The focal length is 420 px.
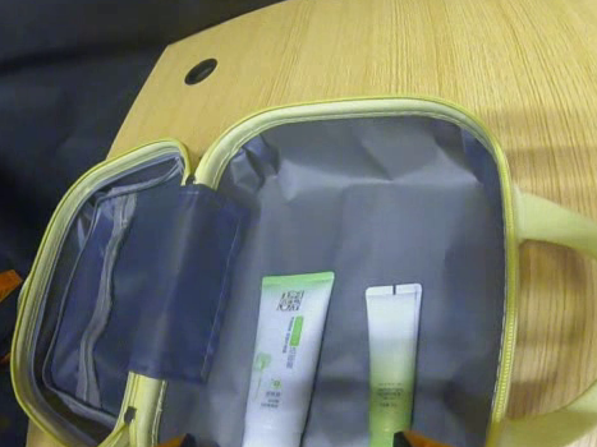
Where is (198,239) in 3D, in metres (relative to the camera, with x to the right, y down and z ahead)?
(-0.071, 0.012, 0.287)

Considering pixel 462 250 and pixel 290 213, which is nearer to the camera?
pixel 462 250

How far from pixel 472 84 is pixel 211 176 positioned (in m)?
0.239

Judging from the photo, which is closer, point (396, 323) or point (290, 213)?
point (396, 323)

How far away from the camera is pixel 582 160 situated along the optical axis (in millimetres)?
247

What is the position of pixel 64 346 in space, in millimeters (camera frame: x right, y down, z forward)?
(-226, 129, 335)

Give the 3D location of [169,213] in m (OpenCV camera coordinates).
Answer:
(-0.096, -0.010, 0.299)

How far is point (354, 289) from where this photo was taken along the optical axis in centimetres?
27.0

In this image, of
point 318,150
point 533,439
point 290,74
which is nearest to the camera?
point 533,439

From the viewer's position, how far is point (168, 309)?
25.5 cm

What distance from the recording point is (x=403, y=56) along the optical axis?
1.218 ft

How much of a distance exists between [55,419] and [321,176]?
0.324 meters

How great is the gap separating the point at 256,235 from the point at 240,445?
0.179 metres

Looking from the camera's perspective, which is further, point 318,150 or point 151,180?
point 151,180

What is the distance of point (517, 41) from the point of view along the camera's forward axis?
1.040 ft

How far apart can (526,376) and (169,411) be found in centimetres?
22.8

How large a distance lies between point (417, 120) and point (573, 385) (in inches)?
8.33

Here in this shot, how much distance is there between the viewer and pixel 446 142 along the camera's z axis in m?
0.251

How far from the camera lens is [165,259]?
27.7 centimetres

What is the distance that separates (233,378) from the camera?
0.263m

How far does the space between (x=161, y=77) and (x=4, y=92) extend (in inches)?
10.63

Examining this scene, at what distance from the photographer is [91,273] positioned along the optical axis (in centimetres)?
37.6

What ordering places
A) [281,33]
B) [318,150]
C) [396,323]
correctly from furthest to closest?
[281,33] → [318,150] → [396,323]
